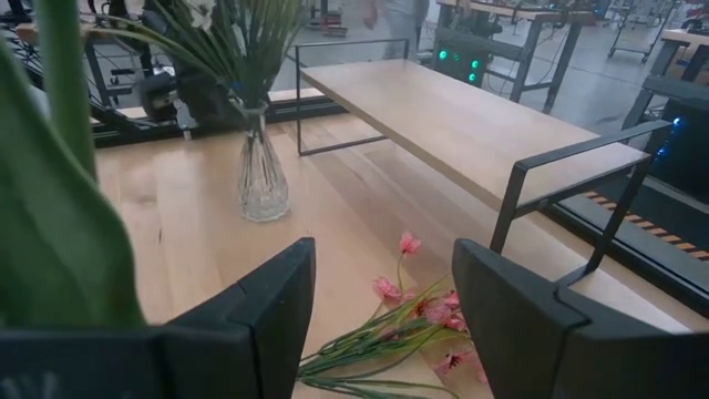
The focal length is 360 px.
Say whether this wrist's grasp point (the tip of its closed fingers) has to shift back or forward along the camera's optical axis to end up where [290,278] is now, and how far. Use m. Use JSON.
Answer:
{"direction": "back", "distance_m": 0.031}

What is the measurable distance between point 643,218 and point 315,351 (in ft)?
7.962

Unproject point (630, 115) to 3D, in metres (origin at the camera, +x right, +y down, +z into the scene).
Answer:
(2.287, -0.667, 2.938)

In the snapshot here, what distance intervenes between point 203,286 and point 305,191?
0.691ft

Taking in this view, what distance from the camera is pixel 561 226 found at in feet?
1.620

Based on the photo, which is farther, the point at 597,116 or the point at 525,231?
the point at 597,116

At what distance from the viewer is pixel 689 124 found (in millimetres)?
2355

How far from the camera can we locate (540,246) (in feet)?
1.491

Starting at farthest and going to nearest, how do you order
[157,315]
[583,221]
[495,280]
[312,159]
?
[312,159] → [583,221] → [157,315] → [495,280]

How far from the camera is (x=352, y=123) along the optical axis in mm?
759

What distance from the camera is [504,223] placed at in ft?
0.871

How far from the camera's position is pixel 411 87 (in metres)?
0.497

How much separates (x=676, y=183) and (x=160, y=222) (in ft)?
10.190

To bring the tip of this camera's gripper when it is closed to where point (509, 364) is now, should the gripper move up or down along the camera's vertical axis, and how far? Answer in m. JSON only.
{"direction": "down", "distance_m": 0.017}

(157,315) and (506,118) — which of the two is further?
(506,118)

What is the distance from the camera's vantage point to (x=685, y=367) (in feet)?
0.134

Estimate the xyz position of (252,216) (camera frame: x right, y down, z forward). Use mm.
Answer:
(-132, 26, 468)

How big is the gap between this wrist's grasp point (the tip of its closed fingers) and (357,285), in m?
0.286

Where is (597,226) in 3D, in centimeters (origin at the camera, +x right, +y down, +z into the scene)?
(31.5, 3.9, 46.1)

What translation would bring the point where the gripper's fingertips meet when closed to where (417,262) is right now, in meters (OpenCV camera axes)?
(0.063, 0.058, 0.312)

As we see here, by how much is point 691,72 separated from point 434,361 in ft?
10.700

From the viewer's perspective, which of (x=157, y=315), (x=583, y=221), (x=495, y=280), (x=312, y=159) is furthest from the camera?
(x=312, y=159)

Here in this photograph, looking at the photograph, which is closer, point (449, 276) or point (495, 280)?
point (495, 280)

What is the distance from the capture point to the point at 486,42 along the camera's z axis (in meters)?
3.353

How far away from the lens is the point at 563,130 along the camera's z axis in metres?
0.394

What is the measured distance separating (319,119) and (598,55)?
396.6cm

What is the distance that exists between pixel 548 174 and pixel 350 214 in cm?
25.8
